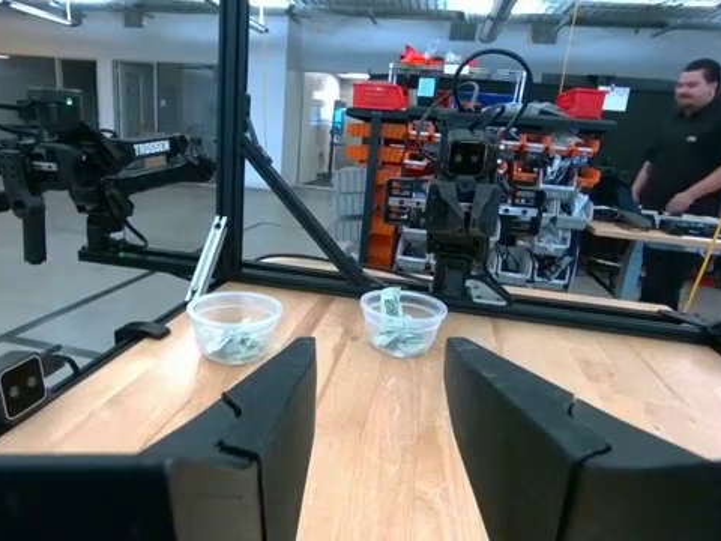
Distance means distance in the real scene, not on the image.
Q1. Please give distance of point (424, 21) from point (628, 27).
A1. 1.88m

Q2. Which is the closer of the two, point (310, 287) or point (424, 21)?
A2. point (310, 287)

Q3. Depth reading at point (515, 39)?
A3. 4.77m

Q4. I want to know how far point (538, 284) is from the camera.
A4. 2.21m

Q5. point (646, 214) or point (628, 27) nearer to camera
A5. point (646, 214)

